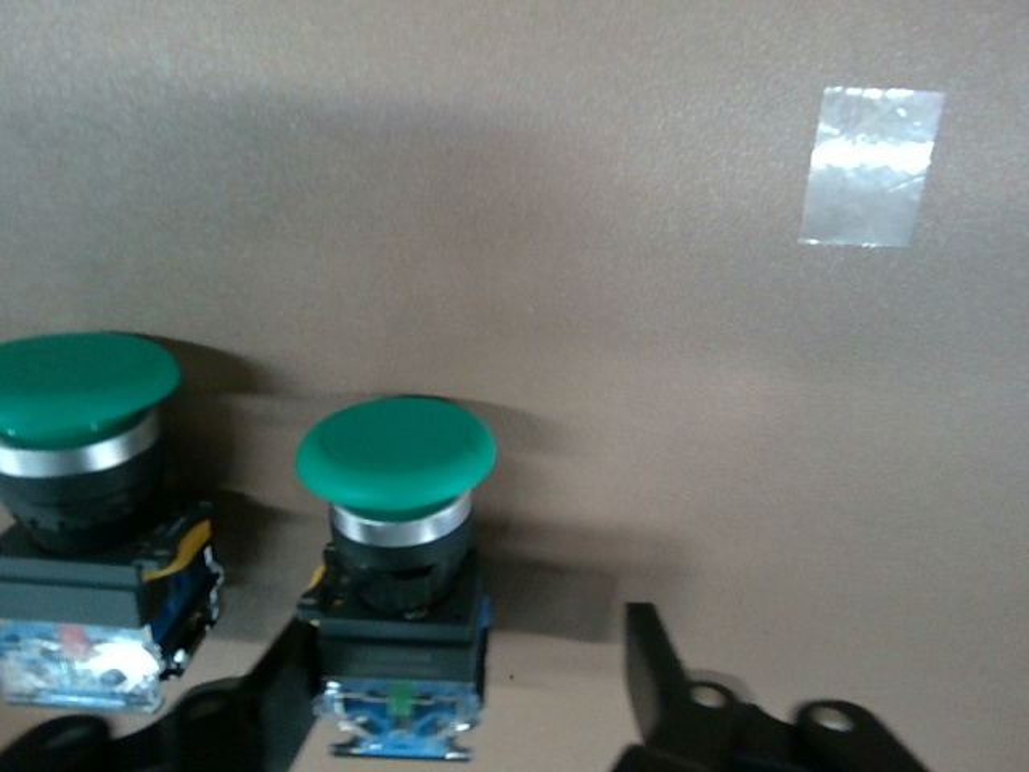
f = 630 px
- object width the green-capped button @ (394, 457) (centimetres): 3.8
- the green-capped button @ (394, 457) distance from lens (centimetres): 12.0
